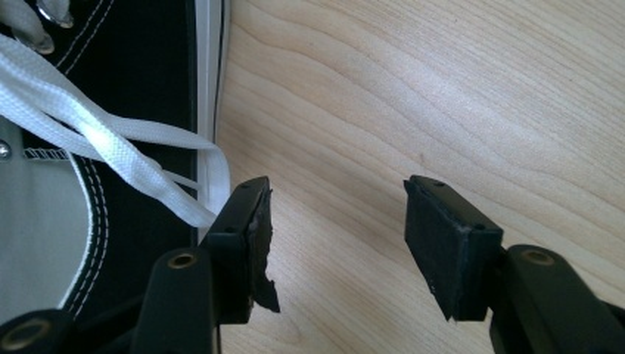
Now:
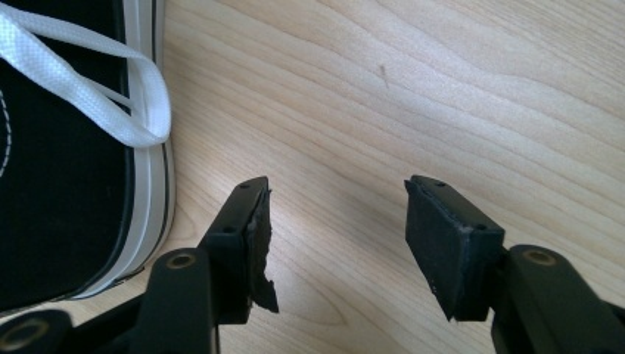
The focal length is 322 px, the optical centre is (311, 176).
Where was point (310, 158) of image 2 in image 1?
[348, 233]
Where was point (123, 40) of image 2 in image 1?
[195, 129]
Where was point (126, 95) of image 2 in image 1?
[194, 179]
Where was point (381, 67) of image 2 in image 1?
[419, 154]
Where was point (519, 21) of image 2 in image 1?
[547, 124]
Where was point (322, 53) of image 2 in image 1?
[365, 138]
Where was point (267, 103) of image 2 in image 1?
[312, 179]
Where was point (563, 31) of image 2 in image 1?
[587, 137]
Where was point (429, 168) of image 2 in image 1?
hidden
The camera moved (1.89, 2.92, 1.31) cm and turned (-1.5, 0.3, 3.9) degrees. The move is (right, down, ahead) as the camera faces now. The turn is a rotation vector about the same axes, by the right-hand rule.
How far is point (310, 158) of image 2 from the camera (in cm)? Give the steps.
In image 1: (348, 233)
Lens distortion: small
Without the rotation = (348, 233) rotated by (1.5, -0.3, -3.9) degrees = (350, 222)
Disparity in y = 222 − 158 = 64 px
Pixels from centre = 222 − 176 = 46 px
Depth = (focal length × move down − pixels from centre × move ahead) ÷ disparity = (322 × 2.92 − 46 × 1.31) ÷ 64 = (940.24 − 60.26) ÷ 64 = 879.98 ÷ 64 = 13.7 cm
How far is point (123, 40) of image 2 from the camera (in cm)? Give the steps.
In image 1: (195, 129)
Lens distortion: small
Without the rotation = (195, 129) rotated by (1.5, -0.3, -3.9) degrees = (189, 128)
Disparity in y = 128 − 40 = 88 px
Pixels from centre = 128 − 176 = -48 px
Depth = (focal length × move down − pixels from centre × move ahead) ÷ disparity = (322 × 2.92 − (-48) × 1.31) ÷ 88 = (940.24 − (-62.88)) ÷ 88 = 1003.12 ÷ 88 = 11.4 cm
